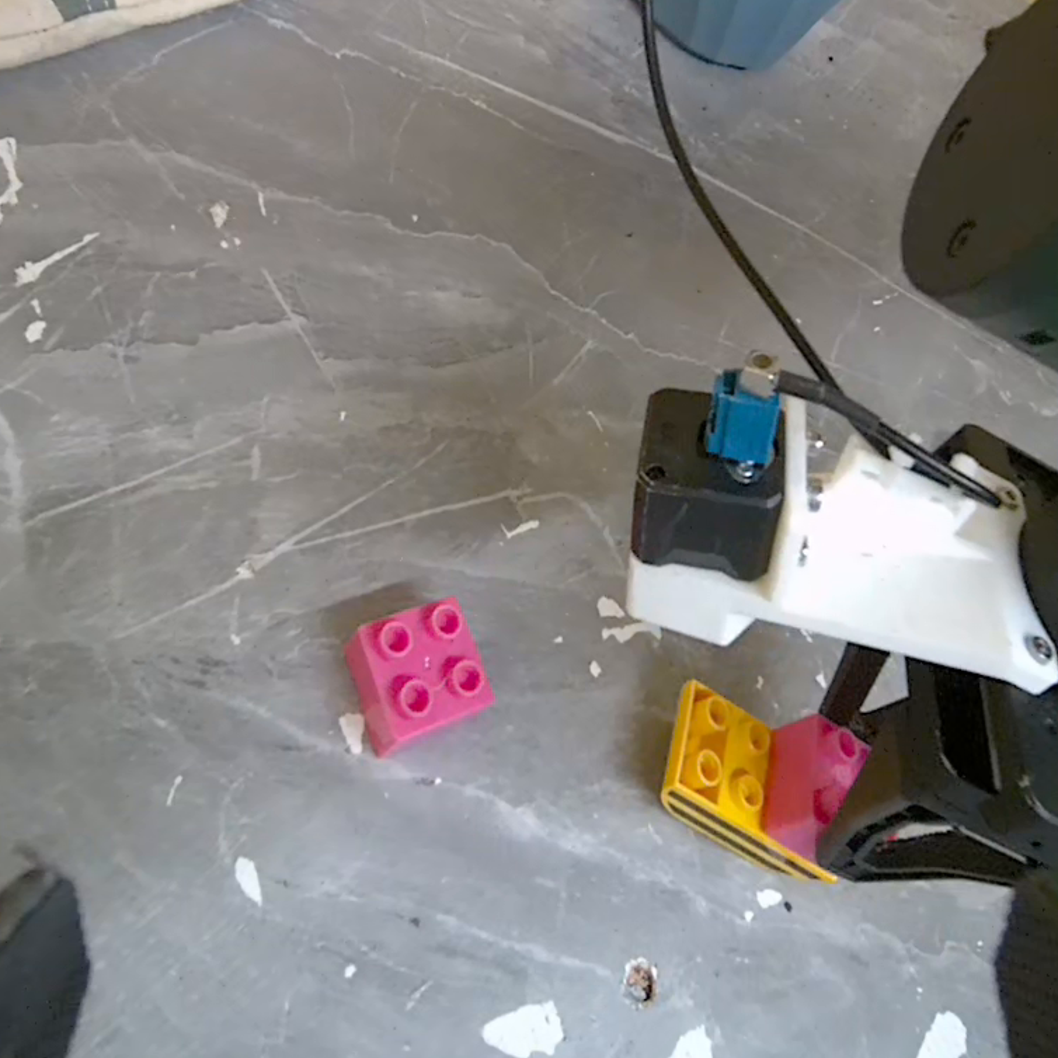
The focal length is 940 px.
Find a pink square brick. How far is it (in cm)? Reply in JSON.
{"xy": [420, 672], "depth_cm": 25.9}
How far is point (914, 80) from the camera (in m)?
0.589
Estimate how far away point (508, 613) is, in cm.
30.0
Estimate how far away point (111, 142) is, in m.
0.328
